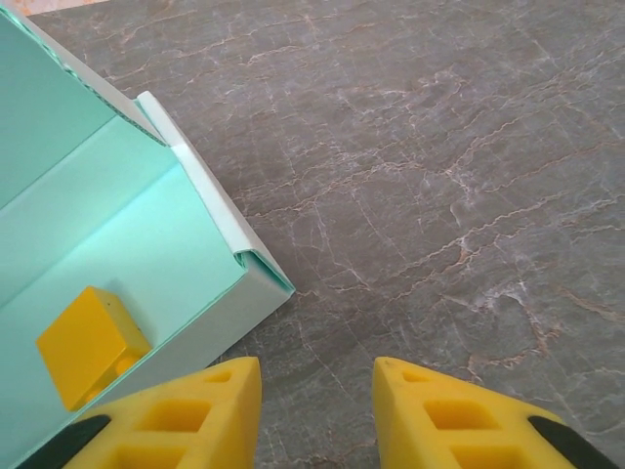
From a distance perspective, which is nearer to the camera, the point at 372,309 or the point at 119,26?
the point at 372,309

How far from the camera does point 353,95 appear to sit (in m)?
0.256

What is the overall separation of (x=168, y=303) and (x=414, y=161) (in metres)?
0.149

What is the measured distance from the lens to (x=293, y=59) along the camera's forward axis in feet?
0.948

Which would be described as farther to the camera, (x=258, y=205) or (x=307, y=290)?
(x=258, y=205)

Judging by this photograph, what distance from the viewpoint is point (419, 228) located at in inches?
7.58

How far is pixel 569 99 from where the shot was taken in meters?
0.227

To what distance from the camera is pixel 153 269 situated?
183 millimetres

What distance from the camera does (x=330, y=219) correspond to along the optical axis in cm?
20.3

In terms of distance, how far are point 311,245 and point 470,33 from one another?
205 mm

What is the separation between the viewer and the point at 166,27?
34.6cm

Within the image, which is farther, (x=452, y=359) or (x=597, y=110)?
(x=597, y=110)

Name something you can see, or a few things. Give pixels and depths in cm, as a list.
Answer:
- block (91, 344): 14.9 cm

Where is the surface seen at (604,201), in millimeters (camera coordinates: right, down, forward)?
(141, -15, 186)

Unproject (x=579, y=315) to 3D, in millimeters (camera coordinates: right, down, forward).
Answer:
(110, 35, 159)

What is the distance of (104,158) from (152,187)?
0.092 ft

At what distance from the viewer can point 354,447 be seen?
0.144 meters

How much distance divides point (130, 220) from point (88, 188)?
25 millimetres
